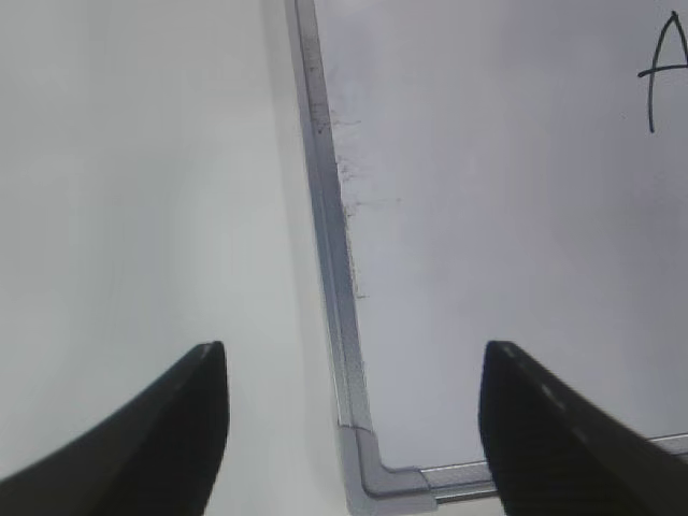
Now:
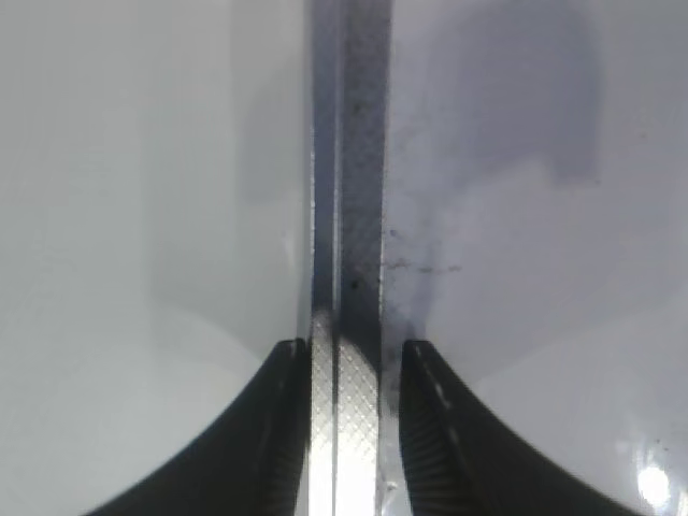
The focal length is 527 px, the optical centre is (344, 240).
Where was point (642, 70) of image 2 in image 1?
[416, 41]
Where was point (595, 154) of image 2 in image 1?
[406, 72]
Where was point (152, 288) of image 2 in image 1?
[245, 147]
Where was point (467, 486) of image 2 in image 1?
on the gripper
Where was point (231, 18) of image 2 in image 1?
[266, 49]
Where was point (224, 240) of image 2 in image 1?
[270, 126]
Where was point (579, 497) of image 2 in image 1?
on the gripper
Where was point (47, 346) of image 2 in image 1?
[208, 175]
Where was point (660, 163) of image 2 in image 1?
[434, 72]
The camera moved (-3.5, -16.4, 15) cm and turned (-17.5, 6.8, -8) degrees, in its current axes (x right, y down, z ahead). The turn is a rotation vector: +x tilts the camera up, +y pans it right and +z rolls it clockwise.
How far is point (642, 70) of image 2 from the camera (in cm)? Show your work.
In image 1: (416, 41)
Lens distortion: small
Without the rotation = (416, 41) rotated by (17.5, -6.8, 8) degrees = (404, -159)
Disparity in x = 404 - 642 = -238 px
Pixels from centre = 404 - 344 = 60 px
Depth = (focal length · move right - pixels from centre · move ahead) / disparity = (527 · (-3.5) - 60 · 15) / (-238) = (-1844.5 - 900) / (-238) = -2744.5 / (-238) = 11.5 cm
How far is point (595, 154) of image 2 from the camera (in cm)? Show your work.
In image 1: (406, 72)
Lens distortion: small
Without the rotation = (406, 72) rotated by (17.5, -6.8, 8) degrees = (386, -120)
Disparity in y = -120 - 154 = -274 px
Pixels from centre = -120 - 240 = -360 px
Depth = (focal length · move down - pixels from centre · move ahead) / disparity = (527 · (-16.4) - (-360) · 15) / (-274) = (-8642.8 - (-5400)) / (-274) = -3242.8 / (-274) = 11.8 cm
